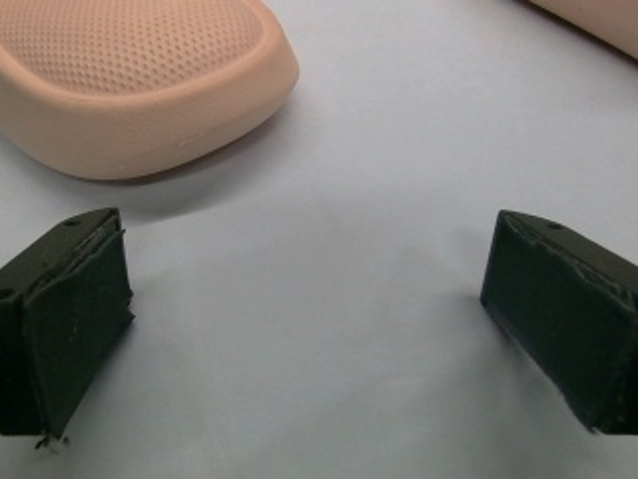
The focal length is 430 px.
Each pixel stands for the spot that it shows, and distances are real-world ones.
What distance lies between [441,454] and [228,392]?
4.4 centimetres

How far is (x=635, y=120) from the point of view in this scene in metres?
0.16

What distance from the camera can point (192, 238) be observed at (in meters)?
0.11

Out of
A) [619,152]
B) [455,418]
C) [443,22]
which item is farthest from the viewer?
[443,22]

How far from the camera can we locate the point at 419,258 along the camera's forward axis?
11.5 cm

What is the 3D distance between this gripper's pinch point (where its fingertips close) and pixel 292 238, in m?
0.008

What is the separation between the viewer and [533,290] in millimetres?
84

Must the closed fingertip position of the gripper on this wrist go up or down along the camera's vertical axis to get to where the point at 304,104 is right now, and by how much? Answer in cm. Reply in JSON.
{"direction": "up", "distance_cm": 4.9}

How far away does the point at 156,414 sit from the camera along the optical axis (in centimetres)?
8.5

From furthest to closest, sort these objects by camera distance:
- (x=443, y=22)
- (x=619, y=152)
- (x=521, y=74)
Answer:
(x=443, y=22) > (x=521, y=74) > (x=619, y=152)

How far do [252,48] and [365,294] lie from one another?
0.232 ft

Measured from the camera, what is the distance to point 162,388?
8.9 cm

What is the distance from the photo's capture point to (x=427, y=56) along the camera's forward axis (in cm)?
17.5

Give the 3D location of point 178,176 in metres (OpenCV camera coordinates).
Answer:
(-0.042, -0.019, 0.125)

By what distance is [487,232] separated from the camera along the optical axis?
0.12m

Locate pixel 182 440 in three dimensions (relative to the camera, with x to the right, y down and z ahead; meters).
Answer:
(-0.027, 0.040, 0.083)

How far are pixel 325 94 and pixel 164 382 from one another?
0.11 m

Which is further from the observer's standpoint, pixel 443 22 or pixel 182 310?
pixel 443 22

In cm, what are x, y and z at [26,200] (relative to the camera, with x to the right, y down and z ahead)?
(-8.3, -1.1, 11.5)

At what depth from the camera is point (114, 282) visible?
0.08 m

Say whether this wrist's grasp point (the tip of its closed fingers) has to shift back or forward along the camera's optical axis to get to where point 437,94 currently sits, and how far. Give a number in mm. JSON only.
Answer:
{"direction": "forward", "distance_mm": 47}

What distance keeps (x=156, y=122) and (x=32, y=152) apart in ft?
0.13

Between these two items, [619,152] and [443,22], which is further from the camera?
[443,22]

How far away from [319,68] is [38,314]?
135 mm

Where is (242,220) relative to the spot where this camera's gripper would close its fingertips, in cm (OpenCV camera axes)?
(-2.1, -0.7, 0.5)

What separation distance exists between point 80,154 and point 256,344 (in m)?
0.07

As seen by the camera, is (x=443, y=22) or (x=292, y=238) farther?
(x=443, y=22)
